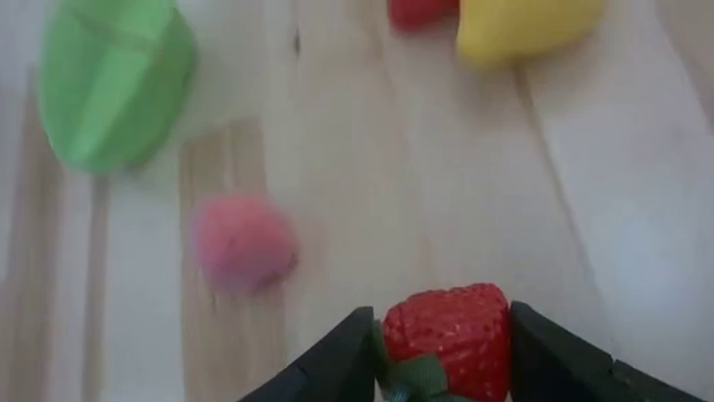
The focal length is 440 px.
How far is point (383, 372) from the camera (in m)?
0.093
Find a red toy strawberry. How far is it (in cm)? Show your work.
Pixel: (444, 333)
Edge pixels: (380, 382), (507, 391)
Size in pixels = sqrt((507 - 380)^2 + (391 - 382)^2) = 127 px
Physical size: about 2.7 cm
Depth = focal length * physical size / size in pixels = 440 * 2.7 / 127 = 9.4 cm
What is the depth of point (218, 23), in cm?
19.0
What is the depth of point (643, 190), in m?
0.124
